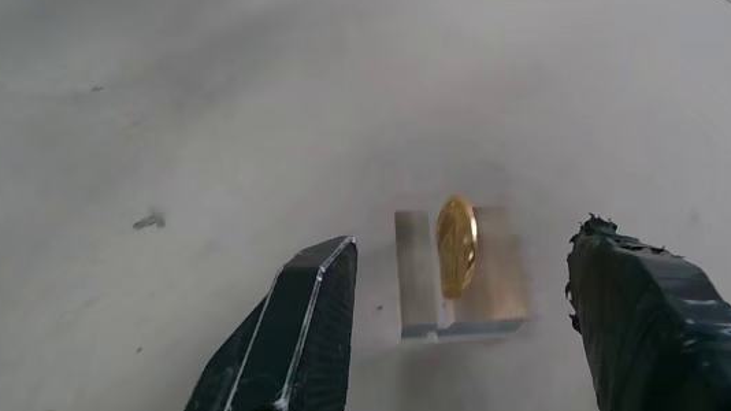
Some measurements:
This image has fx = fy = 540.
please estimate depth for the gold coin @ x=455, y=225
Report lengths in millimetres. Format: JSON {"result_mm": 120}
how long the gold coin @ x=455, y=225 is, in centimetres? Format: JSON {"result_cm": 2.3}
